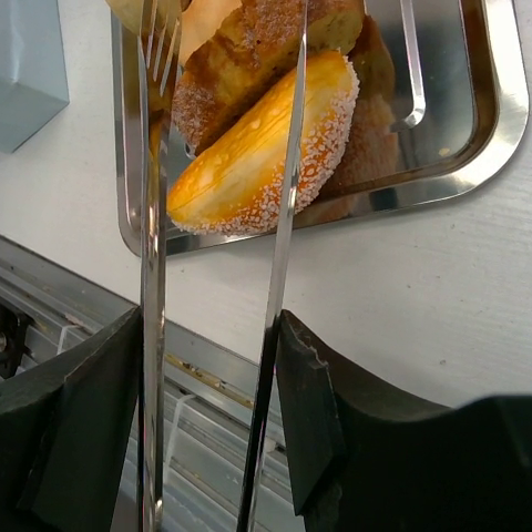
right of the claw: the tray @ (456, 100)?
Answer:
yes
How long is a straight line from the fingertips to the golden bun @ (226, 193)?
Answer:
The gap from the gripper tips to the golden bun @ (226, 193) is around 0.078 m.
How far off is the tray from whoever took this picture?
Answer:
The camera is separated from the tray by 0.201 m.
